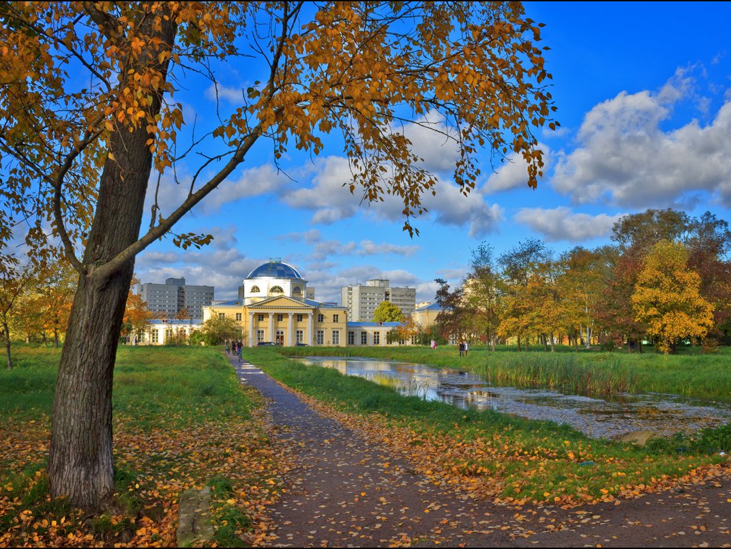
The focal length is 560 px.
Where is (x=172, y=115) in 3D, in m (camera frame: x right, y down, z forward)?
(-1.77, -1.47, 5.24)

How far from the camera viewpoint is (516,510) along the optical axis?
590 cm

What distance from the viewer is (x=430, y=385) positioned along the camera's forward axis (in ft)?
79.7

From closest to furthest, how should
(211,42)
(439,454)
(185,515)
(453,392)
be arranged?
(185,515) → (211,42) → (439,454) → (453,392)

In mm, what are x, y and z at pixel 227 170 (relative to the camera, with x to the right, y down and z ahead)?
(-1369, -1034, 5627)

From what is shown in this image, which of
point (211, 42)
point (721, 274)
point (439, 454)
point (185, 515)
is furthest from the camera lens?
point (721, 274)

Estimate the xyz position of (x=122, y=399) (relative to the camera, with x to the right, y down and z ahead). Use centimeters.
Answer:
(-616, 318, 1447)

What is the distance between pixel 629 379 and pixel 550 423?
11.1m

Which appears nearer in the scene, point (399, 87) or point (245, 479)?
point (399, 87)

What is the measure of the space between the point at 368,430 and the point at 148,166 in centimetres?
716

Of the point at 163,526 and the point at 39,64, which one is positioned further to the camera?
the point at 39,64

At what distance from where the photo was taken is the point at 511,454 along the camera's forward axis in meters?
8.68

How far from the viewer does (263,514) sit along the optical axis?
6105mm

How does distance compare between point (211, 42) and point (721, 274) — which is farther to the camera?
point (721, 274)

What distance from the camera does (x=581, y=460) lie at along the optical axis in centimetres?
829

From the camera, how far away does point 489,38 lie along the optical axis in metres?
5.65

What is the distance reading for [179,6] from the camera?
5.49m

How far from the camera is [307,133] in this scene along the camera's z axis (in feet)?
17.6

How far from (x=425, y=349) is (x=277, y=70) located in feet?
174

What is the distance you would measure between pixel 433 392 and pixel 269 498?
15063 mm

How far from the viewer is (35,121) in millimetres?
7263

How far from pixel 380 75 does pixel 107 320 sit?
147 inches

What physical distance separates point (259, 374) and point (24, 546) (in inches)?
904
